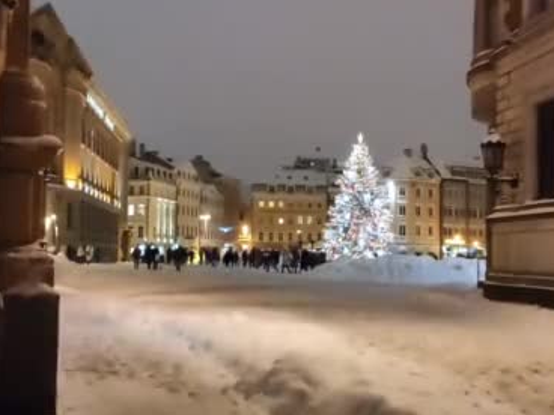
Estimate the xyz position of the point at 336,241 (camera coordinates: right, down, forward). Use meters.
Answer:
(4.22, 2.41, 60.89)

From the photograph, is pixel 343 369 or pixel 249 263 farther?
pixel 249 263

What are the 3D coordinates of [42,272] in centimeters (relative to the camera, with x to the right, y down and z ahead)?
(-180, 51, 677)

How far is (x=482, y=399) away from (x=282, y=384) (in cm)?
196

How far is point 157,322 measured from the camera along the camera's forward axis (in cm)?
1488

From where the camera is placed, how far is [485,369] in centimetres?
990

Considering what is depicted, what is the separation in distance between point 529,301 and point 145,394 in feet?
44.6

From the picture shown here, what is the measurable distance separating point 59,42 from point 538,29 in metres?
54.2

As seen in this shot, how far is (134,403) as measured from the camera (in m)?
7.77

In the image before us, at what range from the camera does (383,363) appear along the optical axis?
989 centimetres

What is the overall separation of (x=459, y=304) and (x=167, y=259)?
53.5 m

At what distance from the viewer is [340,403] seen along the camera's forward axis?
7.40m

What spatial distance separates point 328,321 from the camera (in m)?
15.6

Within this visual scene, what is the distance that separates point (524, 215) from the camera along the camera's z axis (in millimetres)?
20421

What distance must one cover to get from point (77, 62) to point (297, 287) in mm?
48302

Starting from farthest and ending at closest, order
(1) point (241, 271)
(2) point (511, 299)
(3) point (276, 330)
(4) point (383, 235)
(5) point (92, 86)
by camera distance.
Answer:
(5) point (92, 86)
(4) point (383, 235)
(1) point (241, 271)
(2) point (511, 299)
(3) point (276, 330)

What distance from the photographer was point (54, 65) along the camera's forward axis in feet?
218

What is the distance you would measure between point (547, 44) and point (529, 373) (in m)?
12.3

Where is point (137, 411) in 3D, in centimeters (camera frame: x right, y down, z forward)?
(-119, 175, 745)

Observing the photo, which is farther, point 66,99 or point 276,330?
point 66,99

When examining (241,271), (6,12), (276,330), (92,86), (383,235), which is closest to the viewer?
(6,12)

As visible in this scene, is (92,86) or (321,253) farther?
(92,86)

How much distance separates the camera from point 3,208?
6.74 m
